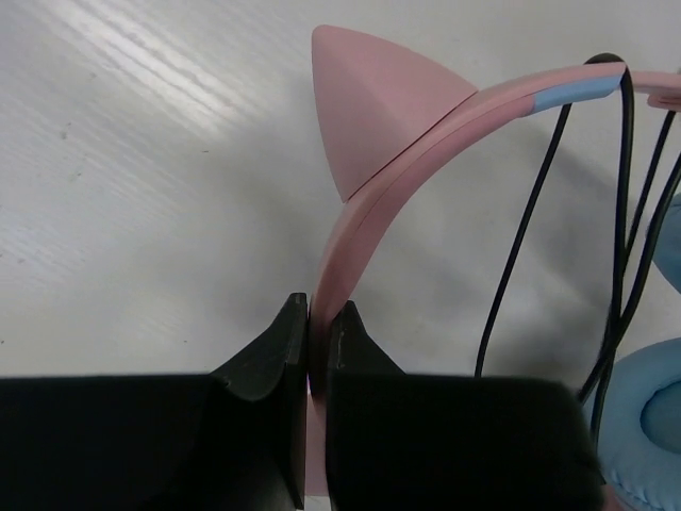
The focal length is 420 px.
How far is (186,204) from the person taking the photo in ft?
0.642

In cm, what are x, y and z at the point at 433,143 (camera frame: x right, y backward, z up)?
(2.3, -10.4, 2.9)

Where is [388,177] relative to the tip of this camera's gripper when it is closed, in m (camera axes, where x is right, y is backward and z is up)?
(0.018, 0.042, 0.038)

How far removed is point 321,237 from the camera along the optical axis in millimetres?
214

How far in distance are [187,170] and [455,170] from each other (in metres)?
0.135

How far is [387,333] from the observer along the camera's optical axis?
23.7 cm

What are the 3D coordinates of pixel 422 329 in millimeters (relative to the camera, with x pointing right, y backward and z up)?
(47, -241, -40)

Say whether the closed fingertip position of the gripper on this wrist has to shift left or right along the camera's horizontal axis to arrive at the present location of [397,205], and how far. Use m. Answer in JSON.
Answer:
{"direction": "right", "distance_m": 0.021}

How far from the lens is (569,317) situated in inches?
10.36

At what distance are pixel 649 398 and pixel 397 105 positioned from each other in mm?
143

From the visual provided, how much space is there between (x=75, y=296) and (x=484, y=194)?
21.4cm

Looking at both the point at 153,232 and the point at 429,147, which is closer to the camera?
the point at 429,147

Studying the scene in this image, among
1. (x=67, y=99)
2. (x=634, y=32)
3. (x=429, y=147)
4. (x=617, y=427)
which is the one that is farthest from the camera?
(x=634, y=32)

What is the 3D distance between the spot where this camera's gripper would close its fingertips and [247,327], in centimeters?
8.2

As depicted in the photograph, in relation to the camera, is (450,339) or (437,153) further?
(450,339)

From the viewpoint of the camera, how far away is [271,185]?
20.2cm

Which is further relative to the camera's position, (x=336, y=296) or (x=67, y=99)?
(x=67, y=99)

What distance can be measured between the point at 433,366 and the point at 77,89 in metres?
0.227

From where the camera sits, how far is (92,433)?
0.102 ft

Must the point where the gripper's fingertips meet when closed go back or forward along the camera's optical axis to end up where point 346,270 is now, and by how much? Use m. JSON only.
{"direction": "back", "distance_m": 0.034}

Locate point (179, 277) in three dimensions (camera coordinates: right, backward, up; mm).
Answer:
(-79, -203, -9)

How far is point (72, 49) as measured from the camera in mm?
171

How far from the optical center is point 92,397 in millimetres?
33

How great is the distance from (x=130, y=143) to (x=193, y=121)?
0.029 m

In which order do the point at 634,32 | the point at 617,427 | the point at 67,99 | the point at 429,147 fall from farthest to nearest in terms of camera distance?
the point at 634,32 → the point at 67,99 → the point at 617,427 → the point at 429,147

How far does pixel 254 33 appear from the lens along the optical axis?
0.604ft

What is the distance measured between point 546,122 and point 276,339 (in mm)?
203
